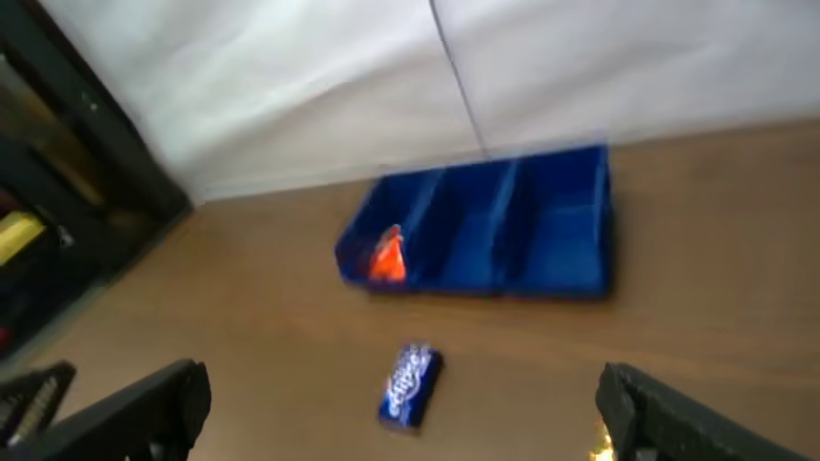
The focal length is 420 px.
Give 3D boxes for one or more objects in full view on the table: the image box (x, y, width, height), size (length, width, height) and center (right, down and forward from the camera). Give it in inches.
- blue snack package: [378, 343, 65, 87]; [3.0, 1.4, 1.1]; [0.1, 5.9, 15.4] in

